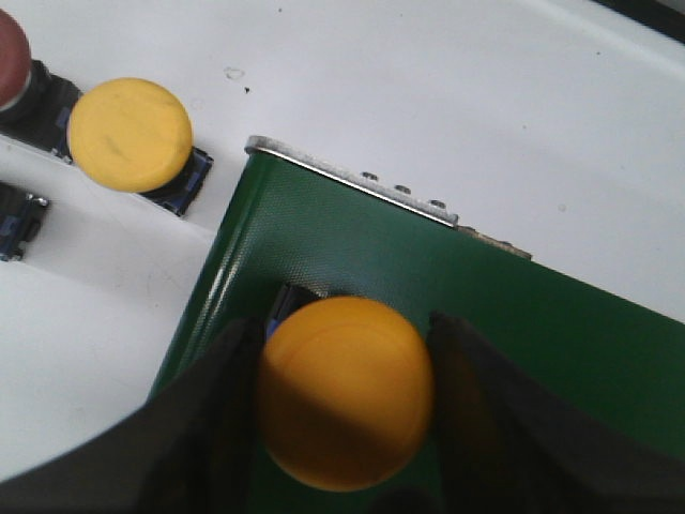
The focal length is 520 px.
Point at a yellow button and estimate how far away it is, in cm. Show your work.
Location: (130, 127)
Endpoints: (130, 78), (130, 191)
Size in the image = 191 - 78 = 113 px
Actual size ≈ 3.7 cm
Depth = focal length · actual size / size in the image = 520 · 3.7 / 113 = 17.0 cm
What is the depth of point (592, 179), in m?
0.28
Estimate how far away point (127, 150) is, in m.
0.17
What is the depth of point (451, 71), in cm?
27.6
